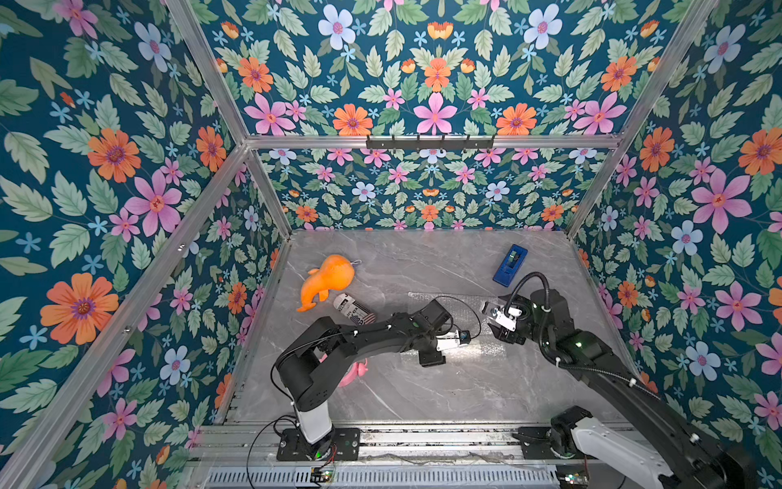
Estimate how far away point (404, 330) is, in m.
0.63
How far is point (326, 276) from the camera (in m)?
1.00
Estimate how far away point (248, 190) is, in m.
1.01
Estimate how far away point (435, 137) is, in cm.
95.6
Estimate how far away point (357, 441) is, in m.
0.76
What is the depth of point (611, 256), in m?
1.03
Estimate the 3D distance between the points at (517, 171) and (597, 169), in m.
0.28
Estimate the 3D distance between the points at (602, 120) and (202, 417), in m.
1.42
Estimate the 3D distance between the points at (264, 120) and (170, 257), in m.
0.50
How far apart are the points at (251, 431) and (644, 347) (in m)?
1.14
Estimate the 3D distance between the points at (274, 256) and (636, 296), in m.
1.28
